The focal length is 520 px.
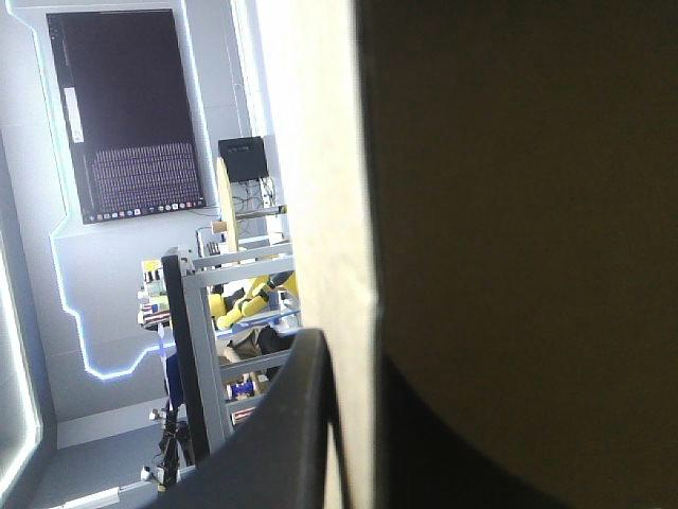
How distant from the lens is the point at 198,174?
178.74 inches

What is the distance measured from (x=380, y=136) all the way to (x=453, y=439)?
0.045 m

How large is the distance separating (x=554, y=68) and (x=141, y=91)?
4.714 meters

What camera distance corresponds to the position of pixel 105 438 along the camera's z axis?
14.655ft

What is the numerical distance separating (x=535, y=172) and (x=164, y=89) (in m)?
4.716

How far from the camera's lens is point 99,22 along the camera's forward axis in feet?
13.897

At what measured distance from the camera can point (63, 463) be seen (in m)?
4.275

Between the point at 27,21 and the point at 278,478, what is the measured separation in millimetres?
4909

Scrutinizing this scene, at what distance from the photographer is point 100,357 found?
443.4cm

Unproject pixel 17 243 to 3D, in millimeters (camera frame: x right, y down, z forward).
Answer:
(-2465, 116, 4116)

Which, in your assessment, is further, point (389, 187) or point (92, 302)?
point (92, 302)

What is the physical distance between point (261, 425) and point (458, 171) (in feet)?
0.161

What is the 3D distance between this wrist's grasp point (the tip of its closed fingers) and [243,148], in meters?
3.880

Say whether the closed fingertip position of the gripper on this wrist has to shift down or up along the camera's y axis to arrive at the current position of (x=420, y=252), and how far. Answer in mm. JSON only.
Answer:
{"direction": "up", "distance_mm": 28}

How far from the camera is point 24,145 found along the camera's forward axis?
4.124 m

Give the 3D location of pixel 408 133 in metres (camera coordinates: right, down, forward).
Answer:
(0.011, -0.014, 0.079)

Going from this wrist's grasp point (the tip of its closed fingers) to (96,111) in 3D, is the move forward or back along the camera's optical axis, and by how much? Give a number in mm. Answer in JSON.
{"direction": "forward", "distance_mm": 4145}

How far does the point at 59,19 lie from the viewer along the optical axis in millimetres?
4141

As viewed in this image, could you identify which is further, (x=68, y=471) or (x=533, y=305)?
(x=68, y=471)

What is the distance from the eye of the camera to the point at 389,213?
8.2 centimetres

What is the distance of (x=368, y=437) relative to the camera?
7.7cm

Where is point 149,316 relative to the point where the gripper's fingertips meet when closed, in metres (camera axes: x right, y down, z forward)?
(-1.298, 0.588, 3.575)

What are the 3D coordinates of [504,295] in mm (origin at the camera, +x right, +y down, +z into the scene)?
(29, 11, 90)

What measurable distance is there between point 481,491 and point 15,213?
188.57 inches

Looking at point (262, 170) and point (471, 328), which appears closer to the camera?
point (471, 328)
